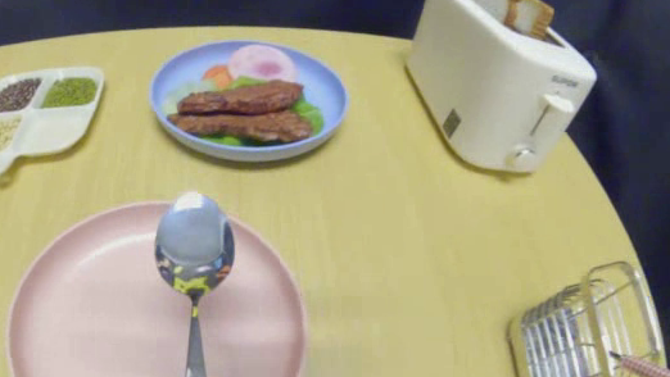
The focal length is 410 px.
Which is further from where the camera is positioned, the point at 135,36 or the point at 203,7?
the point at 203,7

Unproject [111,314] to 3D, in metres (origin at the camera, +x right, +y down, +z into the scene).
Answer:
(-0.152, 0.101, 0.244)

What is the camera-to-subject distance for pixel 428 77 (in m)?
0.494

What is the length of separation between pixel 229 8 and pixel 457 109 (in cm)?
44.5

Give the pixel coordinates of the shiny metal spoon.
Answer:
[193,257]

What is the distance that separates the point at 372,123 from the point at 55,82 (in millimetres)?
377

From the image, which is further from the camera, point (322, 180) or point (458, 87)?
point (458, 87)

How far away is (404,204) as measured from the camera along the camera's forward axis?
15.46 inches

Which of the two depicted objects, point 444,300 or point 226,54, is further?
point 226,54

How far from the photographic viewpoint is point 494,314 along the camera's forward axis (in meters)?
0.325

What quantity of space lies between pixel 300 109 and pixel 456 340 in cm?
30.2

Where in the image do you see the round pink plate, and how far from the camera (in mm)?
(76, 341), 221 mm

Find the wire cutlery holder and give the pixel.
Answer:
(575, 346)

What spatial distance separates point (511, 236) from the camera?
1.299ft

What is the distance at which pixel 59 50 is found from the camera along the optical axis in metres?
0.470

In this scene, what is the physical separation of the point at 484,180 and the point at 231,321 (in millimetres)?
325

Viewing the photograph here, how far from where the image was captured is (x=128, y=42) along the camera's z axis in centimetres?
50.5

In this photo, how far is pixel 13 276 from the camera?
246 mm

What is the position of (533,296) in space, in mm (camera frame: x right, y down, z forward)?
(197, 105, 348)

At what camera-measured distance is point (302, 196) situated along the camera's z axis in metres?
0.373
